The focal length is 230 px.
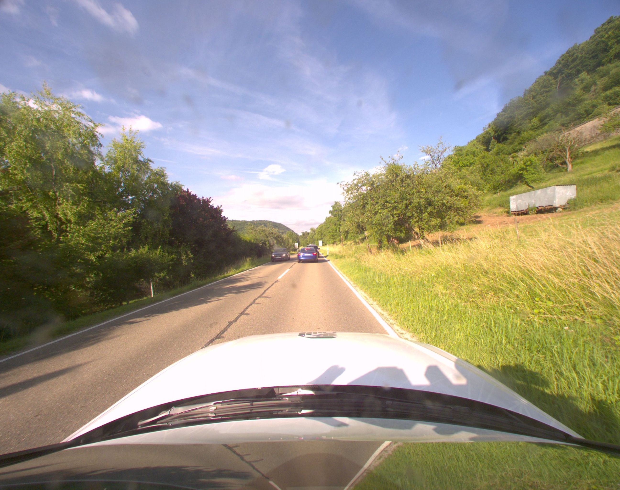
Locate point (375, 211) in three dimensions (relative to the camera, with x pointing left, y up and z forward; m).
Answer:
(-3.61, 1.86, 13.62)

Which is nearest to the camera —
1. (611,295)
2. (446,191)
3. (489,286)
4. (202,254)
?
(611,295)

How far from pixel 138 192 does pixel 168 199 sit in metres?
1.96

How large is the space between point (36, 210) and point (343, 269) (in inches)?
592

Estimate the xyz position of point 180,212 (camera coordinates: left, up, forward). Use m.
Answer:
(10.00, 2.31, 17.35)

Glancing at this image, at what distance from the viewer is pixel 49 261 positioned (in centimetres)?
732

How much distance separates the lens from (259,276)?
12.1m

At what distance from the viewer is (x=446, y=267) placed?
6988 millimetres

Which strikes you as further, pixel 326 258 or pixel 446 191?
pixel 326 258

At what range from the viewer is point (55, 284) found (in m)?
8.43

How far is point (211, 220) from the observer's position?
19624mm

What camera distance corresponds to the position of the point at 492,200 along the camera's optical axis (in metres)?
36.1

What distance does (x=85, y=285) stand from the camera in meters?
10.2

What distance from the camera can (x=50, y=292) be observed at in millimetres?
7624

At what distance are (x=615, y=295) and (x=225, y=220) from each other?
20305mm

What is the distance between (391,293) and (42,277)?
11295 millimetres

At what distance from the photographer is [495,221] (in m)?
26.1

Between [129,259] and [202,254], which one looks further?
[202,254]

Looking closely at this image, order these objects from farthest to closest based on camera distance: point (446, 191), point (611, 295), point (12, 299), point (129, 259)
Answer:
point (446, 191), point (129, 259), point (12, 299), point (611, 295)

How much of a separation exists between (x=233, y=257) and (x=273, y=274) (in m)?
15.2

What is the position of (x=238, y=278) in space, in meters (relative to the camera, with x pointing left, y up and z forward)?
(3.92, -1.75, 11.96)

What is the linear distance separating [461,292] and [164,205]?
16454 millimetres

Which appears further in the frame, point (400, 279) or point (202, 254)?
point (202, 254)
